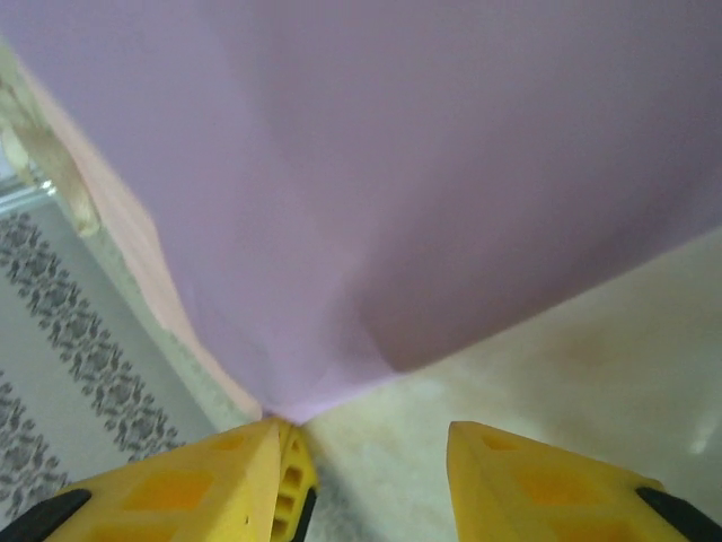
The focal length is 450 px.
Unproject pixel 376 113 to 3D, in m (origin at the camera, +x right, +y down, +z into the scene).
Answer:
(0.003, -0.032, 0.086)

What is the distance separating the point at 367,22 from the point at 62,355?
71.6cm

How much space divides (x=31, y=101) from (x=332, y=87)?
1.314 ft

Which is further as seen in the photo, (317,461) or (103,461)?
(103,461)

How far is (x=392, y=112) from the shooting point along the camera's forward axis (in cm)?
8.3

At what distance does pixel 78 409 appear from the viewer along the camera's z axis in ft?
1.99

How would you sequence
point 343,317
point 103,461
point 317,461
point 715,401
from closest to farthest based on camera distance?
point 715,401 < point 343,317 < point 317,461 < point 103,461

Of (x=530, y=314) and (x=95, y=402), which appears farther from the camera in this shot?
(x=95, y=402)

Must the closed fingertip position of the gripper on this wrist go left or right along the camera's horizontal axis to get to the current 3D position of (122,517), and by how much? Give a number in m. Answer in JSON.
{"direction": "left", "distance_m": 0.032}

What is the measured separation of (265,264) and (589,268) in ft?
0.40

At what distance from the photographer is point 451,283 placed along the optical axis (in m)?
0.10

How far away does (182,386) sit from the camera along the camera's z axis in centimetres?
65.7

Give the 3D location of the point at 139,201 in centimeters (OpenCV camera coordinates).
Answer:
(-13.3, -4.4, 26.4)

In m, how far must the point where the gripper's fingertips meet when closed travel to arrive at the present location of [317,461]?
0.19

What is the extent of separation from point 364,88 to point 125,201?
0.26 m

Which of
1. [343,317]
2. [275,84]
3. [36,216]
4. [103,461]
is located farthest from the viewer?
[36,216]

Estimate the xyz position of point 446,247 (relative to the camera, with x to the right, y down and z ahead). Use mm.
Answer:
(17, -6, 91)

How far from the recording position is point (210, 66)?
0.12 m

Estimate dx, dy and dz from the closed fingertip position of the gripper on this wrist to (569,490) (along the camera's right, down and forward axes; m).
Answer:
(0.033, -0.001, -0.023)

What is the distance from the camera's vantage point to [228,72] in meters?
0.12

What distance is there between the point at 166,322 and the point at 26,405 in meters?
0.34

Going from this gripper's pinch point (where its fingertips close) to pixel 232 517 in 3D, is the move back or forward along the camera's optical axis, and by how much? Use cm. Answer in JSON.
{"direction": "back", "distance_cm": 3.0}

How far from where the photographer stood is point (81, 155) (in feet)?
1.05

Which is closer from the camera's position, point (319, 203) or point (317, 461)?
point (319, 203)

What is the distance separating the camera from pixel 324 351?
0.554 feet

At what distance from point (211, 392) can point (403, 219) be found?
40.0cm

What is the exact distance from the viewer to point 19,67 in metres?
0.33
